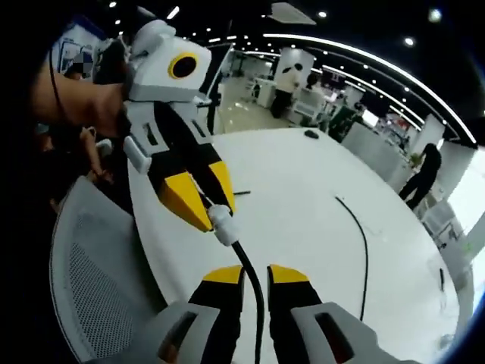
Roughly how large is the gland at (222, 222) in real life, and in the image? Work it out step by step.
Physical size ≈ 3.4 cm
Endpoints: (216, 204), (230, 245)
Size in pixels = √((230 − 216)² + (245 − 204)²) = 43 px
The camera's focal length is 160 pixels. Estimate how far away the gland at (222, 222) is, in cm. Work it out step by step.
Depth = focal length × physical size / size in pixels = 160 × 3.4 / 43 = 12.7 cm
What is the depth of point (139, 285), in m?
0.20
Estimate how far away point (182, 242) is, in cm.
29.1
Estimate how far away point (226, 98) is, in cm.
386.5
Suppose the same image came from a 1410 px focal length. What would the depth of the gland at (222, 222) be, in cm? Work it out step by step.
Depth = focal length × physical size / size in pixels = 1410 × 3.4 / 43 = 111.5 cm
